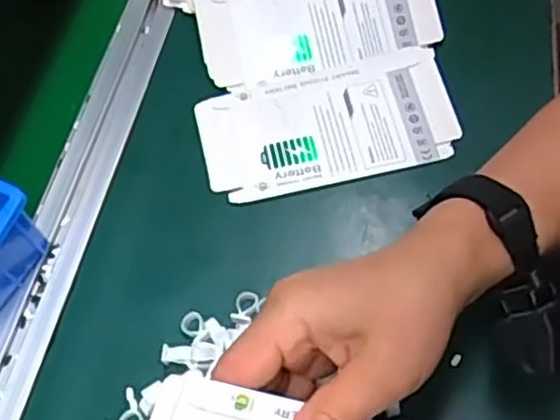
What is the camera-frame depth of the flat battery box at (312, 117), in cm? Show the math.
Opposite edges: (203, 161), (450, 99)
Actual size parallel to the image plane: about 17.8 cm
Size in the image = sqrt((450 - 203)^2 + (161 - 99)^2) = 255 px
Focal length: about 680 px
Distance from the camera = focal length * actual size / size in the image = 680 * 17.8 / 255 = 47.5 cm
